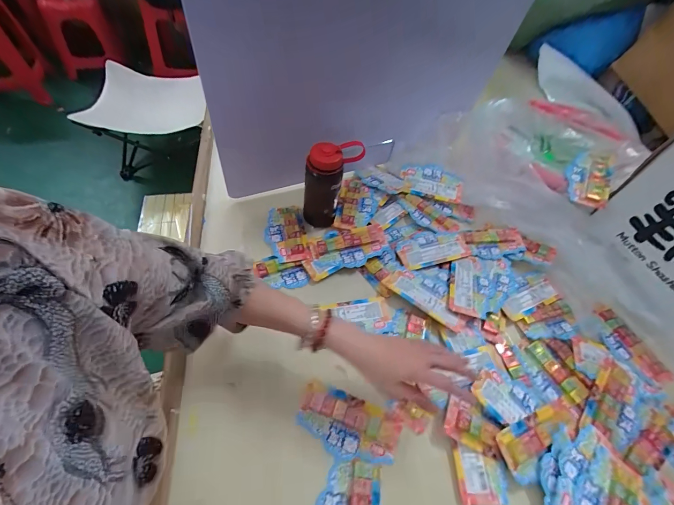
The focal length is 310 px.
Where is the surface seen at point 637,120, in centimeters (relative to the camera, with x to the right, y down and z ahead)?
(91.4, -40.3, 93.7)

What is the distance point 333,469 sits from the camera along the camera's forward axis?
1.334 ft

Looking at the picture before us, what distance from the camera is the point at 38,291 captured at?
194 millimetres

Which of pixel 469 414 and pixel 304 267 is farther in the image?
pixel 304 267

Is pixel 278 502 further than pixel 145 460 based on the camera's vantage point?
Yes

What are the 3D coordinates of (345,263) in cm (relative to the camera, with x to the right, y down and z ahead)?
(1.6, 2.0, 57.2)

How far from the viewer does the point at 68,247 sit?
22.1 cm

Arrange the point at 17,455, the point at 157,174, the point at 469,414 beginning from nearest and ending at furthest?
the point at 17,455
the point at 469,414
the point at 157,174

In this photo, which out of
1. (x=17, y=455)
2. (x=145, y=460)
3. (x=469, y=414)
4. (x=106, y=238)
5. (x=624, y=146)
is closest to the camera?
(x=17, y=455)

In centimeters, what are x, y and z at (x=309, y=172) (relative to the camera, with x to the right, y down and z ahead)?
(-4.6, -13.5, 52.1)

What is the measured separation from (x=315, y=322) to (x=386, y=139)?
467 millimetres

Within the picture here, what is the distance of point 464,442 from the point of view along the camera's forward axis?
0.426 metres

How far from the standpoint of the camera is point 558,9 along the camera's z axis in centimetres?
102.4

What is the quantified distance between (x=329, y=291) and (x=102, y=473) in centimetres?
37.5

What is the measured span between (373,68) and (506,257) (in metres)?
0.438

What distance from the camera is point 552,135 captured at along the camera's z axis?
0.712 metres

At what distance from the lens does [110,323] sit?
24.9 centimetres

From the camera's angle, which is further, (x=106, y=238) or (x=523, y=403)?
(x=523, y=403)

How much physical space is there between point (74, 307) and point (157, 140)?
4.650 feet

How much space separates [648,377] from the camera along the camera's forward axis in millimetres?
507

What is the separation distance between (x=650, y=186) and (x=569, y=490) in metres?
0.491

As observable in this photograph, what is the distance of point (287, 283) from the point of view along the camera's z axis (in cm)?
55.4

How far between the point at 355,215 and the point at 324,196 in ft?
0.272
